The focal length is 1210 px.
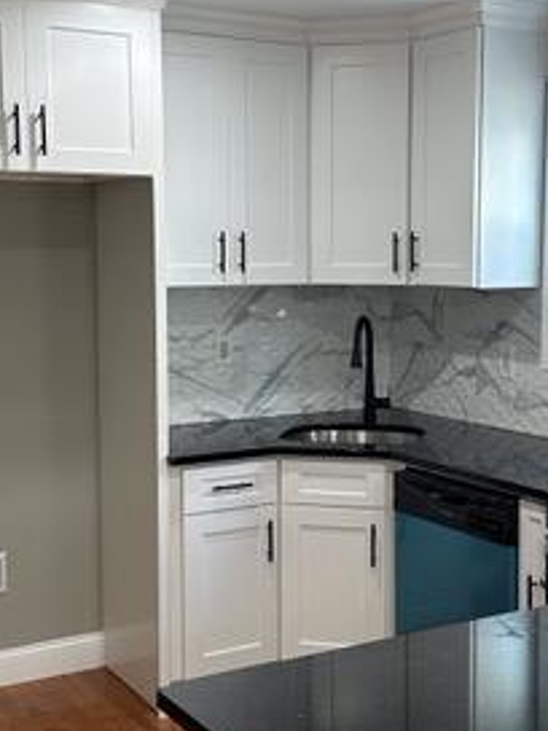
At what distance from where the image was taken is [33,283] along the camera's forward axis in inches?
168

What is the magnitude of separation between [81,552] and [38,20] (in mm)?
1890

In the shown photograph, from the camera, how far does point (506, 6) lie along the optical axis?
3892mm

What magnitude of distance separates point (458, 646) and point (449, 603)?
1.65 m

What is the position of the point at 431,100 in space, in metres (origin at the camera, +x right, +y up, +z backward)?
(0.54, 0.90, -4.12)

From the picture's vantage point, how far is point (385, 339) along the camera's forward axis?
4.85m

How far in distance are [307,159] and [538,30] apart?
920mm

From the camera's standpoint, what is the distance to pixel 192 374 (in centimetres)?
446

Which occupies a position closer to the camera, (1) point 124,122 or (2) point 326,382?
(1) point 124,122

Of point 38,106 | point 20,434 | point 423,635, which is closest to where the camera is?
point 423,635

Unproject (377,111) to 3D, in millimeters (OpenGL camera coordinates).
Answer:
(365, 891, -4254)

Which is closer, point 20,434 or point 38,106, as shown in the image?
point 38,106

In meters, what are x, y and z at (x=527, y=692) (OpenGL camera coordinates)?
(0.40, -0.51, -1.87)

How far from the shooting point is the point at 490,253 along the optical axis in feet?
13.1

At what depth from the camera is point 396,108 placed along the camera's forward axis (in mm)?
4223

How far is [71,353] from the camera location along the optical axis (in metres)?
4.37

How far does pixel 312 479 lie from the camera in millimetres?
4086

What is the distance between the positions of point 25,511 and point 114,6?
5.81 ft

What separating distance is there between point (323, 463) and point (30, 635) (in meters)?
1.28

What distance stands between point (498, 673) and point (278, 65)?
2.83 meters

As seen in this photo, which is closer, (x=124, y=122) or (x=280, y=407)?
(x=124, y=122)

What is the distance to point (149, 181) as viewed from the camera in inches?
153

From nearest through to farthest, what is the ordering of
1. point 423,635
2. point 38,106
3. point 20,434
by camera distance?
1. point 423,635
2. point 38,106
3. point 20,434
